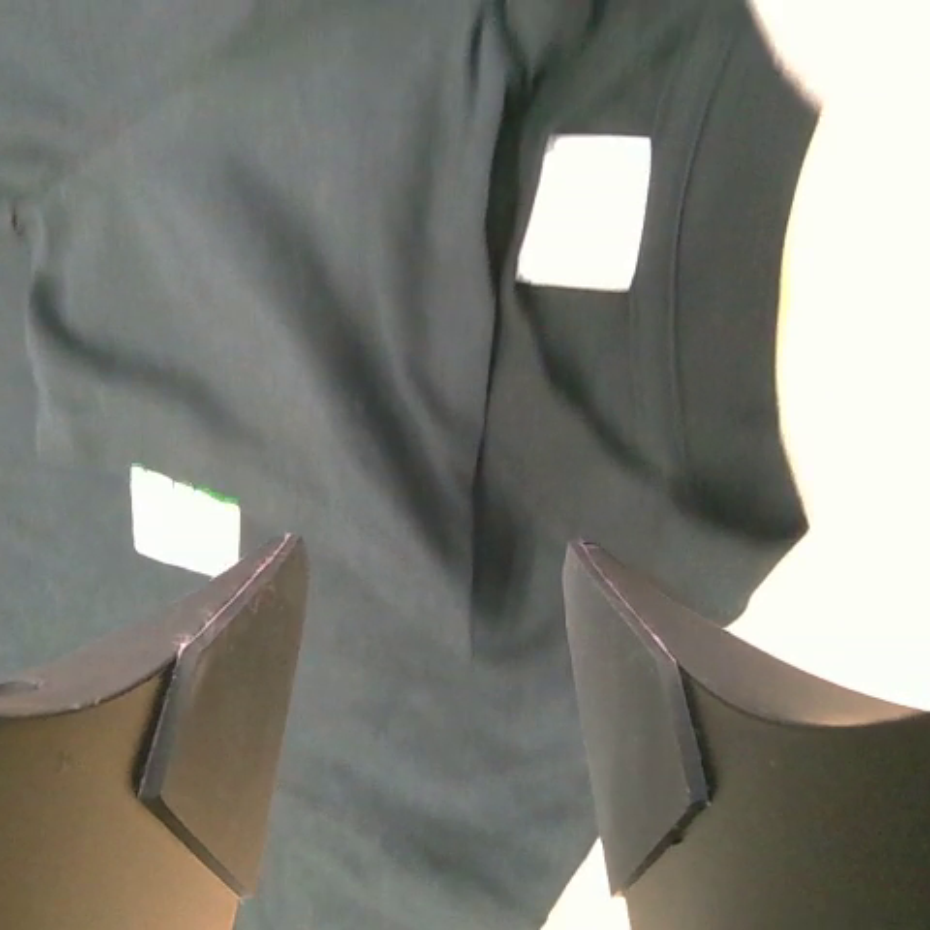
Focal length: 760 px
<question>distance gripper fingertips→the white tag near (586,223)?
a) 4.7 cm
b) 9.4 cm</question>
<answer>b</answer>
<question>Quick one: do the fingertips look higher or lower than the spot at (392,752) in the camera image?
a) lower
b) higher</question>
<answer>b</answer>
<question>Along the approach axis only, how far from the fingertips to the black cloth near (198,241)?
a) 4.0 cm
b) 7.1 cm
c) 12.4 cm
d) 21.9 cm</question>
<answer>c</answer>
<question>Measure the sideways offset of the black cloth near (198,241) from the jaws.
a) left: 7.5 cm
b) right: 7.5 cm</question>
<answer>a</answer>
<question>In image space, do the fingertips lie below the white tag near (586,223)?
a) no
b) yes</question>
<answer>b</answer>
